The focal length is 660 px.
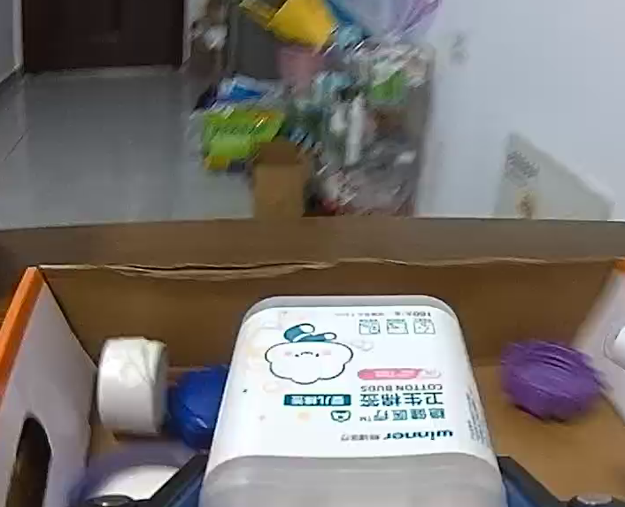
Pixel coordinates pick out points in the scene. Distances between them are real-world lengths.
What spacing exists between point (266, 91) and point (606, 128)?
71.68 inches

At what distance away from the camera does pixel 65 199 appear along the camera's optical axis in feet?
7.92

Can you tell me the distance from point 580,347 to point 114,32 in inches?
171.44

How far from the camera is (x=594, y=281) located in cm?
35.0

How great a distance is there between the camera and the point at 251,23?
2735 millimetres

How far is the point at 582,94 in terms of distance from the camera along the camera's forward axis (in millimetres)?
1170

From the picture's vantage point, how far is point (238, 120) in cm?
259.6

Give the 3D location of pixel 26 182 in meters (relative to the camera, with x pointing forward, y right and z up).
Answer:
(2.551, -1.185, 0.308)

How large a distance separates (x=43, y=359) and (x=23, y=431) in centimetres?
3.9

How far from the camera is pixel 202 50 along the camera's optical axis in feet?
12.41

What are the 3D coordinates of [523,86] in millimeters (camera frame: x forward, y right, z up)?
(1391, 464, 379)

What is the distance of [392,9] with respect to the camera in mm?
2248

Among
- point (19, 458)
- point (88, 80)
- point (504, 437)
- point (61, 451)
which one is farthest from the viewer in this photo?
point (88, 80)

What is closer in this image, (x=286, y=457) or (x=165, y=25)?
(x=286, y=457)

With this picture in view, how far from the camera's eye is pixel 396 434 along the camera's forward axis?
12.8 cm

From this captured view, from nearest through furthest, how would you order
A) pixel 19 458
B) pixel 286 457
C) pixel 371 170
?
pixel 286 457
pixel 19 458
pixel 371 170

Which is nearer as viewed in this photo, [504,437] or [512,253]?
[504,437]

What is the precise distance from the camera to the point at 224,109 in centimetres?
263.9

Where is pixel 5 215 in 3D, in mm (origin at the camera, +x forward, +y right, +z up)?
(2268, -1138, 157)

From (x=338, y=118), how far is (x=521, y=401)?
1820mm

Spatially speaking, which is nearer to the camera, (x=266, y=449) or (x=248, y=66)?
(x=266, y=449)

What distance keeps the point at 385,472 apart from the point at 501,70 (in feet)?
4.99

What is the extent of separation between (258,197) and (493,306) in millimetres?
1738
